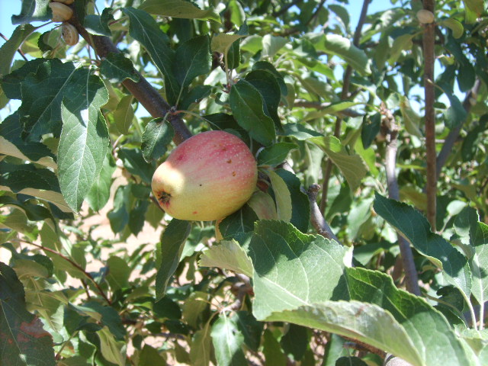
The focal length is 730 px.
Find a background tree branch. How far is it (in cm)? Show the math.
Position in the image: (139, 86)
Endpoints: (72, 17), (187, 138)
Size in pixels = √((187 − 72)² + (138 − 17)²) = 167 px
Physical size ≈ 12.0 cm
Depth = focal length × physical size ÷ size in pixels = 730 × 12.0 ÷ 167 = 52.5 cm
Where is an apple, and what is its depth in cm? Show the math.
Position in the image: (206, 177)
Endpoints: (157, 199), (253, 156)
Size in pixels = √((253 − 157)² + (199 − 156)²) = 105 px
Physical size ≈ 7.0 cm
Depth = focal length × physical size ÷ size in pixels = 730 × 7.0 ÷ 105 = 48.7 cm
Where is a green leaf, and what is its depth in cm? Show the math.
Position in the image: (82, 137)
Endpoints: (75, 210), (88, 72)
Size in pixels = √((88 − 75)² + (210 − 72)²) = 139 px
Physical size ≈ 8.7 cm
Depth = focal length × physical size ÷ size in pixels = 730 × 8.7 ÷ 139 = 45.7 cm
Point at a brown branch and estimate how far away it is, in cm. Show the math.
Position in the image: (395, 196)
Endpoints: (383, 104), (413, 293)
Size in pixels = √((413 − 383)² + (293 − 104)²) = 191 px
Physical size ≈ 17.8 cm
Depth = focal length × physical size ÷ size in pixels = 730 × 17.8 ÷ 191 = 68.0 cm
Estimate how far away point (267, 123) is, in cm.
49.8
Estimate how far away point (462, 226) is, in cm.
53.5
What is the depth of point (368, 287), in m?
0.393
